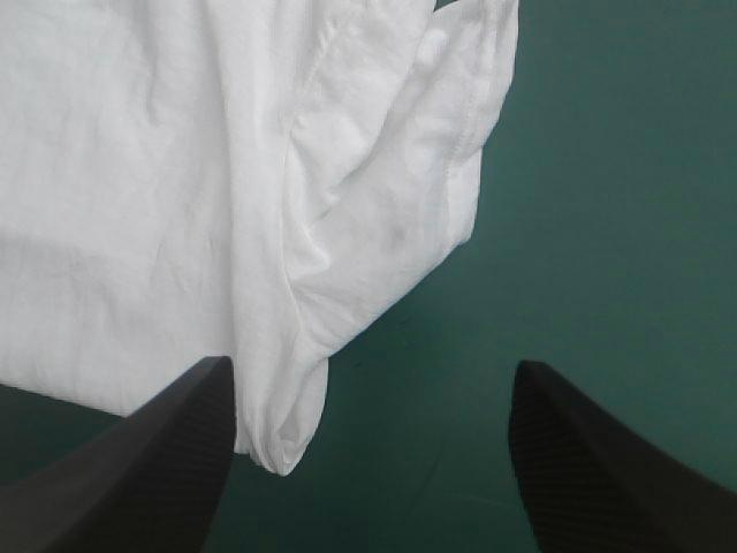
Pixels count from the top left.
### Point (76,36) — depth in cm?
~28.2 centimeters.

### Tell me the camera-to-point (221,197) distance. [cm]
~27.6 centimeters.

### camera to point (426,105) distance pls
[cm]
~27.0 centimeters.

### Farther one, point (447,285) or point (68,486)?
Point (447,285).

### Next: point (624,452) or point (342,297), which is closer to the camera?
Point (624,452).

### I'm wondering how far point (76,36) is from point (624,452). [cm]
~30.0 centimeters.

